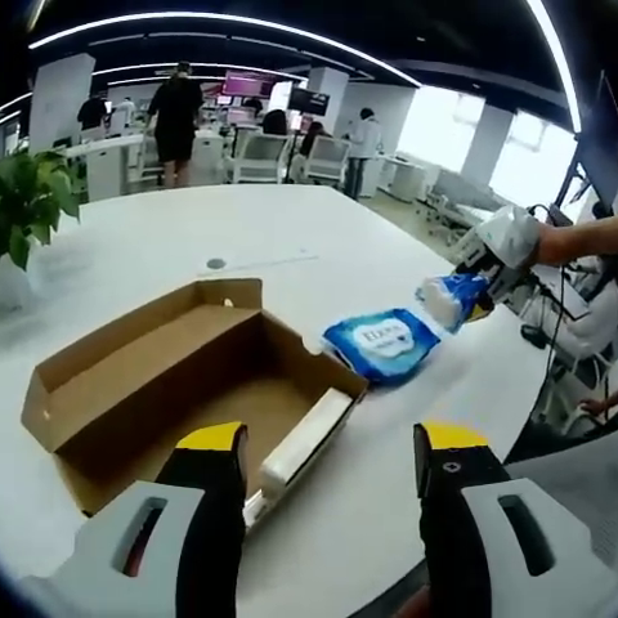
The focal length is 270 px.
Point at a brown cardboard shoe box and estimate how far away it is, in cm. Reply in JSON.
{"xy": [196, 359], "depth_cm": 25.1}
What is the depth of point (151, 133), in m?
1.888
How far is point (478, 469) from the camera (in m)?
0.069
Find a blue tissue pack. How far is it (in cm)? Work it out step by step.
Pixel: (384, 344)
Opposite edges: (359, 317), (413, 372)
Size in pixels = sqrt((413 - 359)**2 + (372 - 317)**2) = 77 px
True size ~ 12.2 cm
Depth = focal length * true size / size in pixels = 270 * 12.2 / 77 = 42.8 cm
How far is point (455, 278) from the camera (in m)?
0.382
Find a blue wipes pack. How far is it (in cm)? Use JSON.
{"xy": [449, 296], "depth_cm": 36.2}
